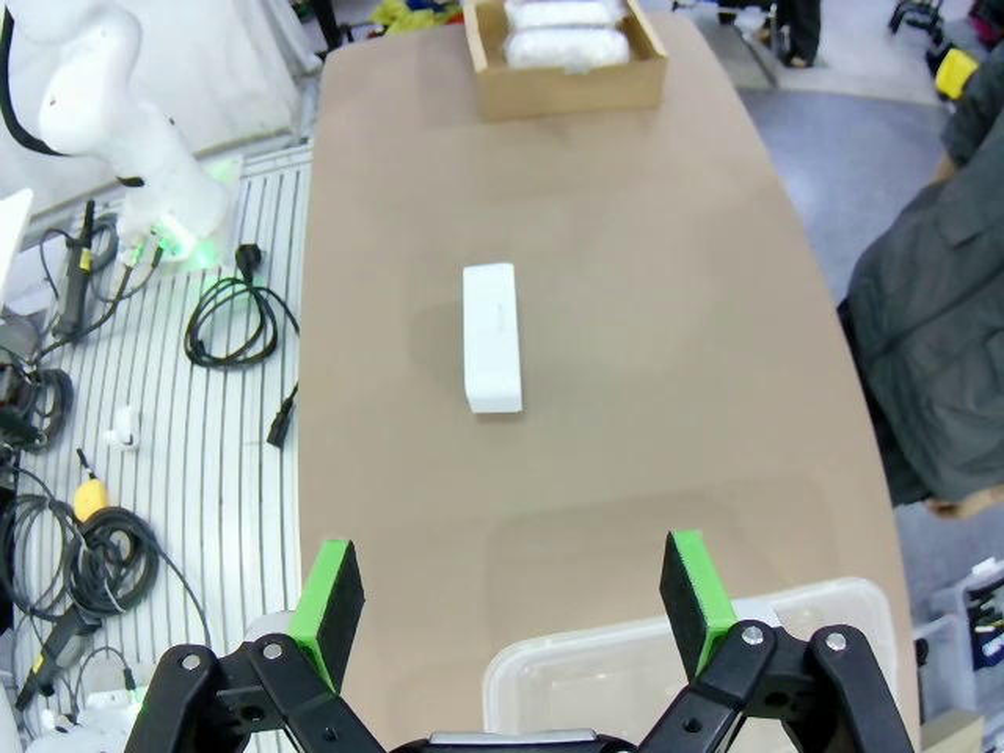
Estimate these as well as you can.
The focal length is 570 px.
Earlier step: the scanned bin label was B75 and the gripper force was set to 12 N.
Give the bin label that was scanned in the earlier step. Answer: The scanned bin label was B75.
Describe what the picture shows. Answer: A gripper with green-edged fingers is held over a brown table with a white box, a clear plastic container and a cardboard box on it, with a white robot arm and black cables to the left and a person in dark clothing to the right.
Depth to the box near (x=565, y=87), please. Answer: 0.649 m.
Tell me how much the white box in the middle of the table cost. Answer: I can't tell what the white box cost from the photo.
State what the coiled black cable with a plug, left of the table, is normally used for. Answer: It is normally used to connect an electrical device to a power outlet.
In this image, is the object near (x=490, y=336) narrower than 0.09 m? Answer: Yes.
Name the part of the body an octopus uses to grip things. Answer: An octopus grips things with the suckers on its arms.
